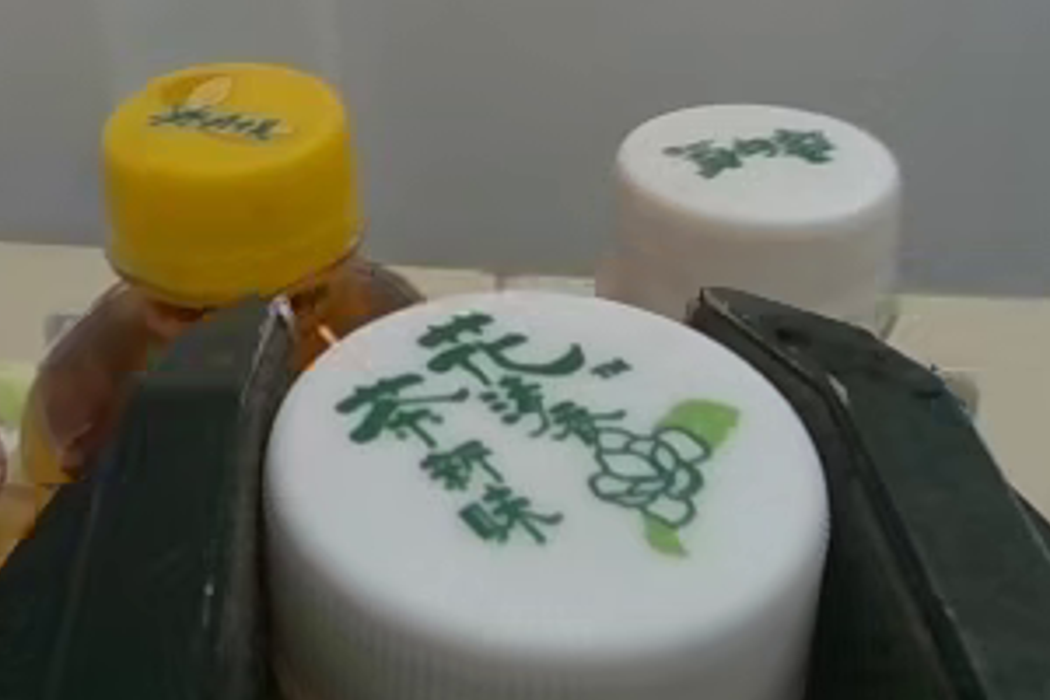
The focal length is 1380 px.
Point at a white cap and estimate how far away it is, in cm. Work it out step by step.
Pixel: (554, 516)
Endpoints: (271, 595), (813, 595)
Size in pixels = 813 - 271 = 542 px
Actual size ≈ 2.7 cm
Depth = focal length · actual size / size in pixels = 1380 · 2.7 / 542 = 6.9 cm
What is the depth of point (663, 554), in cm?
6.7
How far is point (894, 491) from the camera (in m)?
0.068
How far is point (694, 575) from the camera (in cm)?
6.6
